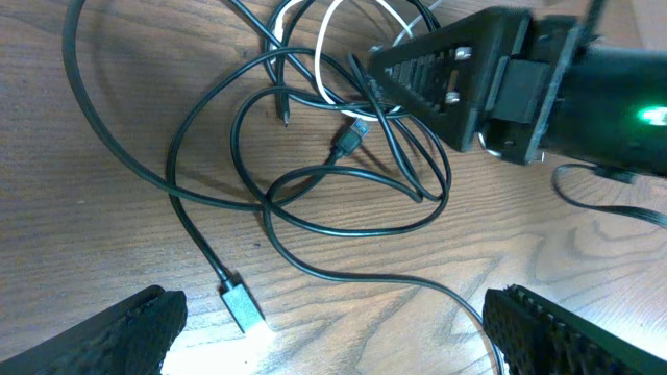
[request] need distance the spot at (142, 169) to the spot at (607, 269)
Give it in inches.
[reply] 21.6 inches.
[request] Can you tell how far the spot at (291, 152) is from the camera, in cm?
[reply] 23.7 centimetres.
